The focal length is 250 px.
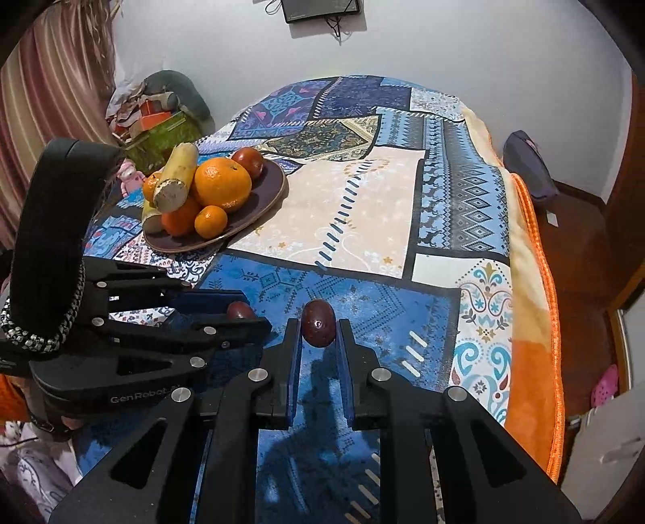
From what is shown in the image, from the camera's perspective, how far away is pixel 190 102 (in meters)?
1.242

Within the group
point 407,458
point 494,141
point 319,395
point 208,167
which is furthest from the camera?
point 494,141

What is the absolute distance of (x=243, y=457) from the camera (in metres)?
0.046

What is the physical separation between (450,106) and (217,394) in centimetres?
62.9

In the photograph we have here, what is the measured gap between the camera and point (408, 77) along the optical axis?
3.210 feet

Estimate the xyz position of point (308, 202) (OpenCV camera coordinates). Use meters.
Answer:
(-0.008, -0.068, 0.252)

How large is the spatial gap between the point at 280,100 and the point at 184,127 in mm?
1246

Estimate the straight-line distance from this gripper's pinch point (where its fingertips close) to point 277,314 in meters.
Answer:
0.056

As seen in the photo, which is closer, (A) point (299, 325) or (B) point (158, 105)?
(A) point (299, 325)

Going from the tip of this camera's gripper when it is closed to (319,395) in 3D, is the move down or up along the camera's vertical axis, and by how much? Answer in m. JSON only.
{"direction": "down", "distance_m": 0.040}

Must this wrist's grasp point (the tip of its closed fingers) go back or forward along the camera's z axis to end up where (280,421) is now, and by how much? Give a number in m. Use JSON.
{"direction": "back", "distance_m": 0.065}

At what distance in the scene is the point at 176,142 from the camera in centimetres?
130.3

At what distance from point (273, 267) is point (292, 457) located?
0.146 m

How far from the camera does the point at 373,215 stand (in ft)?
0.692

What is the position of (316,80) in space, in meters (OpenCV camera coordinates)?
(0.003, -0.535, 0.564)

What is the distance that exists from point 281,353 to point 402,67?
1463mm

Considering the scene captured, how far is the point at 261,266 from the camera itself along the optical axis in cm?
21.1

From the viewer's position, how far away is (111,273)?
0.124m

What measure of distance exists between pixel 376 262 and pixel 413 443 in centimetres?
14.6

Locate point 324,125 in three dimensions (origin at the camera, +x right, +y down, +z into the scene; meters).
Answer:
(0.018, -0.296, 0.456)

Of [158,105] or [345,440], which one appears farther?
[158,105]

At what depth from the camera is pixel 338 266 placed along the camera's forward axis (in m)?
0.192

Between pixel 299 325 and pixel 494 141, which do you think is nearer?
pixel 299 325

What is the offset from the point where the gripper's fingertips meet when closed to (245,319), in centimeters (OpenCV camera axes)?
(-4.4, -0.5, 1.7)

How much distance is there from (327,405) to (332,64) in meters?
1.501

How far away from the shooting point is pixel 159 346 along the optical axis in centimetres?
9.6

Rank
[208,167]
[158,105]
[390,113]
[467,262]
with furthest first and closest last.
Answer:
[158,105]
[390,113]
[208,167]
[467,262]
